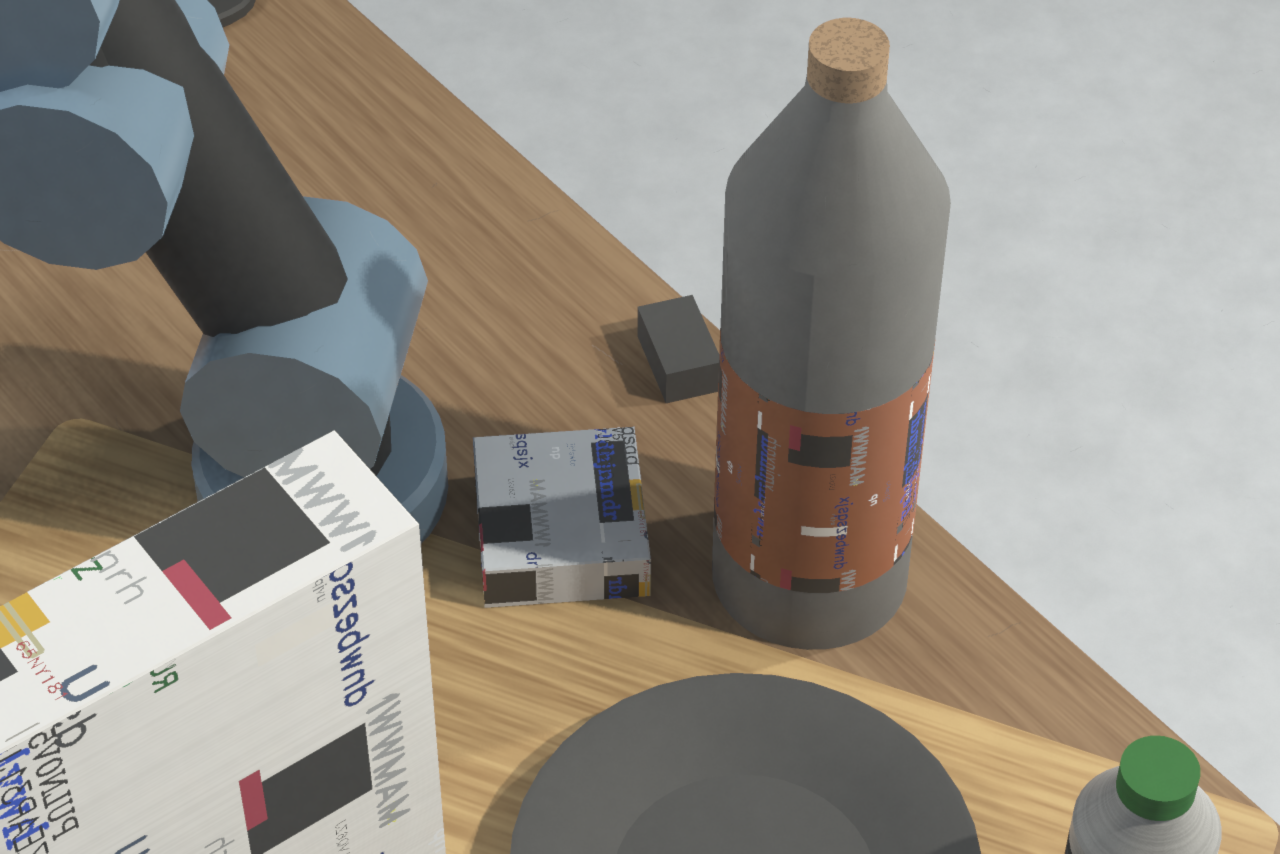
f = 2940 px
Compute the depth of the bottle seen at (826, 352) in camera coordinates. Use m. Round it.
Its depth is about 1.1 meters.
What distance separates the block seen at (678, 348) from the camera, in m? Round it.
I'd estimate 1.4 meters.
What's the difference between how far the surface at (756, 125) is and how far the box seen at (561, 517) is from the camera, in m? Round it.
1.4 meters, approximately.
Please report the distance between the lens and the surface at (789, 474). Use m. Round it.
Roughly 1.2 meters from the viewpoint.
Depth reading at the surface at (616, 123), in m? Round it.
It's about 2.7 meters away.
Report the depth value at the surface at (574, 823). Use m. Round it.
It's about 1.2 meters away.
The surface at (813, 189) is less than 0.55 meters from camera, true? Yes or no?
No.
